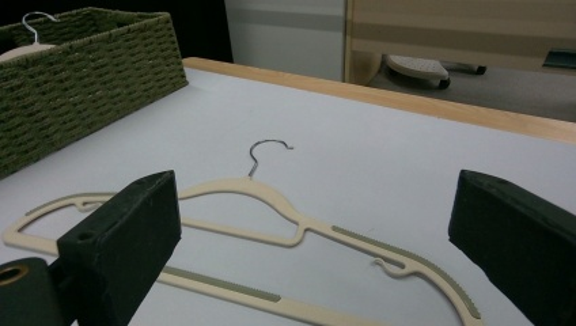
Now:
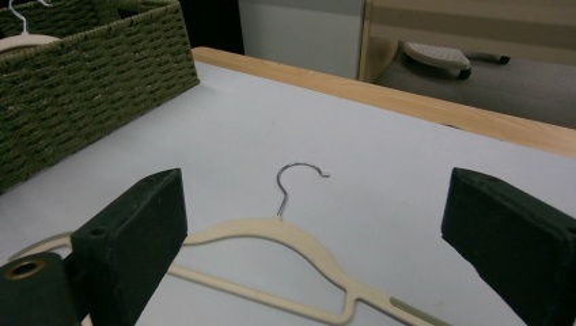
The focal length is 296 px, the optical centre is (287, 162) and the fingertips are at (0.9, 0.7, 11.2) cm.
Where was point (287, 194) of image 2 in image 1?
[257, 162]
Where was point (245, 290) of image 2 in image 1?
[217, 226]
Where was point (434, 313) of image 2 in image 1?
[365, 234]
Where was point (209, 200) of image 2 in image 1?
[193, 168]
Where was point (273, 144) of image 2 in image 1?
[249, 127]
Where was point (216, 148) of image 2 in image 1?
[201, 132]
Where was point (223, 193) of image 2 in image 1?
[204, 163]
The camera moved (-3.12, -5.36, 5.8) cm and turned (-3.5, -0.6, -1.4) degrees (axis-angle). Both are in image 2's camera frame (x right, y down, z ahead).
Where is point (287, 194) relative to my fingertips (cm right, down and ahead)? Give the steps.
Same point in image 1: (257, 162)
Lens distortion: small
Corrected for the turn = (257, 162) rotated by (3.5, 0.6, 1.4) degrees = (260, 143)
Shift in y = 143 - 194 = -51 px
Pixels from centre = 143 - 162 = -19 px
Depth = (focal length * move down - pixels from centre * move ahead) / shift = (296 * (-5.36) - (-19) * 5.8) / (-51) = (-1586.56 - (-110.2)) / (-51) = -1476.36 / (-51) = 28.9 cm
Right of the camera = (x - centre x) * depth / focal length = (287 - 287) * 28.9 / 296 = 0.0 cm
Down from the camera = (y - centre y) * depth / focal length = (194 - 162) * 28.9 / 296 = 3.1 cm
Offset = (right, down, depth) - fingertips = (0.0, 3.1, 28.9) - (0.9, 0.7, 11.2) = (-0.9, 2.4, 17.7) cm
If I closed now, would that point be between the fingertips? no
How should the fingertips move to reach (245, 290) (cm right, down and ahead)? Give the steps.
Same point in image 1: (217, 226)
Lens distortion: small
Corrected for the turn = (217, 226) rotated by (3.5, 0.6, 1.4) degrees = (220, 206)
Shift in y = 206 - 290 = -84 px
Pixels from centre = 206 - 162 = 44 px
Depth = (focal length * move down - pixels from centre * move ahead) / shift = (296 * (-5.36) - 44 * 5.8) / (-84) = (-1586.56 - 255.2) / (-84) = -1841.76 / (-84) = 21.9 cm
Right of the camera = (x - centre x) * depth / focal length = (245 - 287) * 21.9 / 296 = -3.1 cm
Down from the camera = (y - centre y) * depth / focal length = (290 - 162) * 21.9 / 296 = 9.5 cm
Offset = (right, down, depth) - fingertips = (-3.1, 9.5, 21.9) - (0.9, 0.7, 11.2) = (-4.0, 8.8, 10.7) cm
If I closed now, would that point be between the fingertips? no
